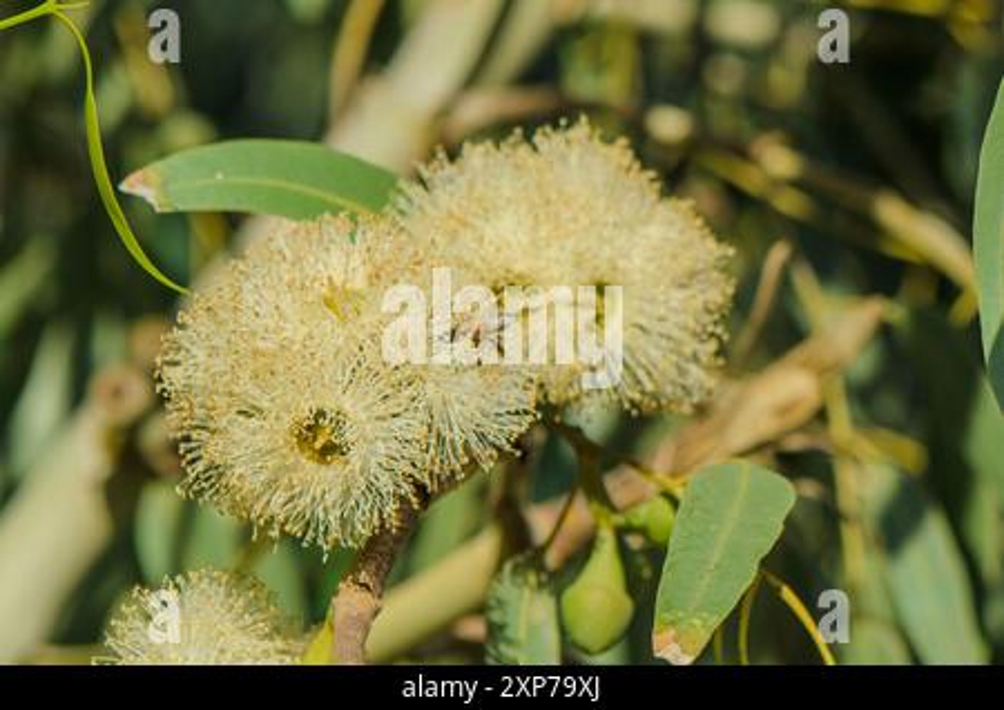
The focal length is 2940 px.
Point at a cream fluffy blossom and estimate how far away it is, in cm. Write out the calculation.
Location: (320, 391)
Edge pixels: (181, 315), (489, 463)
Apparent size = sqrt((489 - 181)**2 + (463 - 315)**2) = 342 px
Actual size ~ 5.1 cm
Distance = focal length * actual size / apparent size = 2940 * 5.1 / 342 = 43.8 cm
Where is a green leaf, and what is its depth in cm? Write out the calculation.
Location: (262, 179)
Edge pixels: (126, 179), (396, 181)
Apparent size = sqrt((396 - 126)**2 + (181 - 179)**2) = 270 px
Actual size ~ 4.5 cm
Distance = focal length * actual size / apparent size = 2940 * 4.5 / 270 = 49.0 cm
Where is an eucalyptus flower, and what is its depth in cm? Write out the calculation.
Location: (583, 242)
Edge pixels: (440, 157), (717, 353)
Apparent size = sqrt((717 - 440)**2 + (353 - 157)**2) = 339 px
Actual size ~ 5.6 cm
Distance = focal length * actual size / apparent size = 2940 * 5.6 / 339 = 48.6 cm
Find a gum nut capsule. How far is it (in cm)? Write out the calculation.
Location: (599, 597)
Edge pixels: (590, 653), (610, 528)
Apparent size = sqrt((610 - 590)**2 + (653 - 528)**2) = 127 px
Actual size ~ 2.0 cm
Distance = focal length * actual size / apparent size = 2940 * 2.0 / 127 = 46.3 cm
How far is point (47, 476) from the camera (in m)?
0.645
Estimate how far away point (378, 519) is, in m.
0.434
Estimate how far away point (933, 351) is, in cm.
61.4
